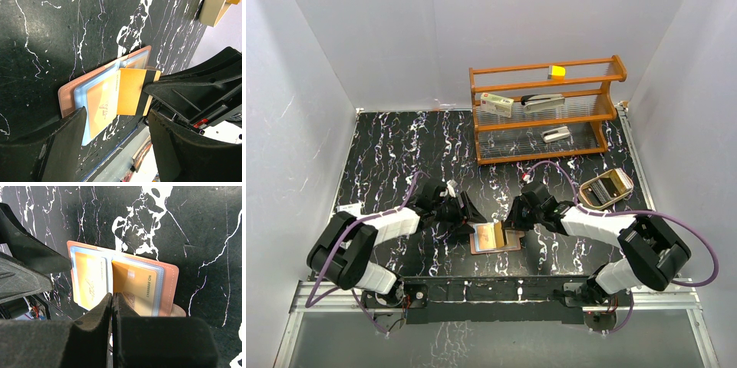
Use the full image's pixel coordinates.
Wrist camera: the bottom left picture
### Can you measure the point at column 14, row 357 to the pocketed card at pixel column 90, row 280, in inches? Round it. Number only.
7

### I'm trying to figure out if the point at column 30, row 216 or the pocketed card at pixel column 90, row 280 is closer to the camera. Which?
pocketed card at pixel column 90, row 280

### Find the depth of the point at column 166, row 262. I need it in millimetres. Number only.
138

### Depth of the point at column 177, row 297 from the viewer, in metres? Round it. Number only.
0.14

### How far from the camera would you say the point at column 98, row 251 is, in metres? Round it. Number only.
0.18

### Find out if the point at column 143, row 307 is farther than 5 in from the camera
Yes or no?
Yes.

